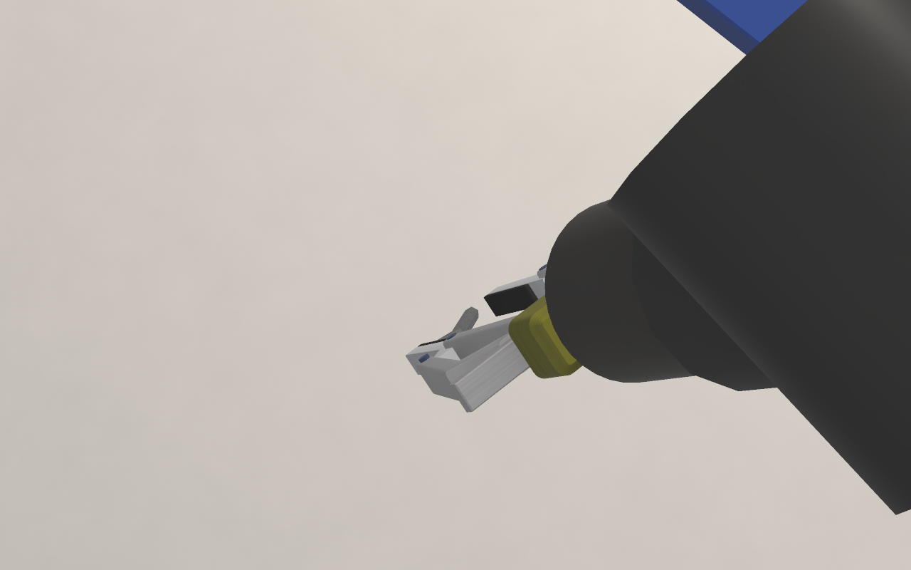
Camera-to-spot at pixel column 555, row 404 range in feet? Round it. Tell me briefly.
Around 5 feet.

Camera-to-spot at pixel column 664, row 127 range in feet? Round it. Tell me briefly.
Around 5 feet.

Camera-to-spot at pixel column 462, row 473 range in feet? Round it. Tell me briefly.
Around 5 feet.

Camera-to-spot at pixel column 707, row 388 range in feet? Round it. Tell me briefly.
Around 5 feet.

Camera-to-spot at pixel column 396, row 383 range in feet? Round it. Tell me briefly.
Around 5 feet.

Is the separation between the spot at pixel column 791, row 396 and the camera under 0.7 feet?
No.

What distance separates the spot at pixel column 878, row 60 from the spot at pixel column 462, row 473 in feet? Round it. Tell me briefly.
approx 4 feet

